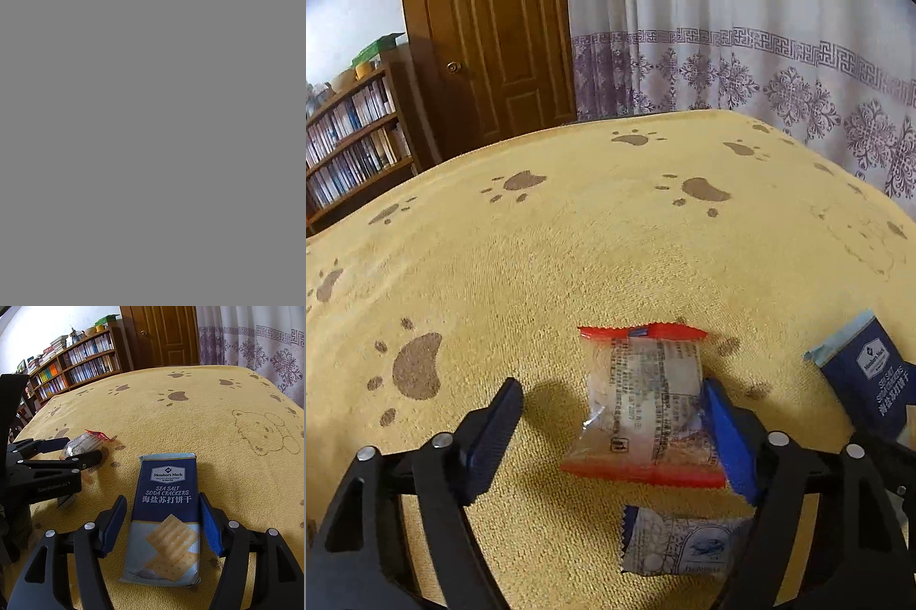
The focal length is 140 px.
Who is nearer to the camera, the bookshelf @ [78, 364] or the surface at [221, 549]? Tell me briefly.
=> The surface at [221, 549] sits closer.
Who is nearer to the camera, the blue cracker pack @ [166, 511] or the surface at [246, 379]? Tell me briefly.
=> The blue cracker pack @ [166, 511] sits closer.
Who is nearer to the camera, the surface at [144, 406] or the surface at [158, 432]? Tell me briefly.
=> The surface at [158, 432] sits closer.
